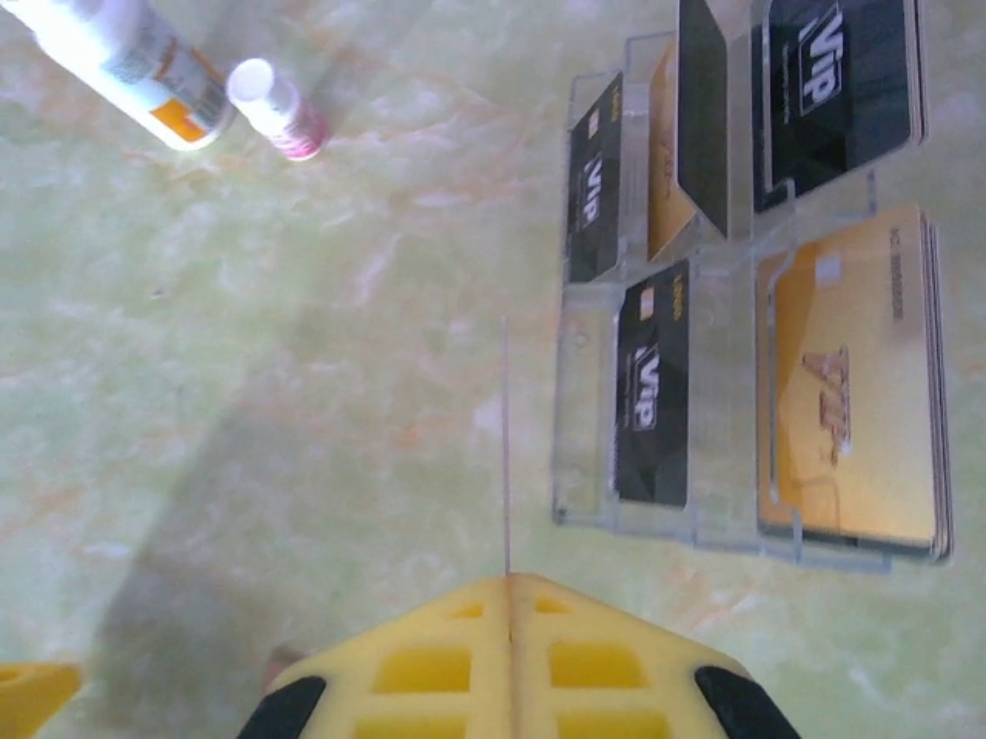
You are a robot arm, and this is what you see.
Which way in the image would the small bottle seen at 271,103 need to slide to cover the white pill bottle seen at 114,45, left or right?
left
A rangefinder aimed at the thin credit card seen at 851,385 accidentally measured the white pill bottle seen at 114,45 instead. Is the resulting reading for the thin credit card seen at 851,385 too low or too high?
too high
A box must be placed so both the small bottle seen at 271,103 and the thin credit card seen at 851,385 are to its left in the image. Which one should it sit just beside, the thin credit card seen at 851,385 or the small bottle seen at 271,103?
the thin credit card
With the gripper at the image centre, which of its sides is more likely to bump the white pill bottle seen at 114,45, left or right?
left
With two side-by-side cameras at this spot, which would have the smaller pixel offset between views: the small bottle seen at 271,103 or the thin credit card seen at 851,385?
the small bottle
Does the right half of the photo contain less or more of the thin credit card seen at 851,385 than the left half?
more
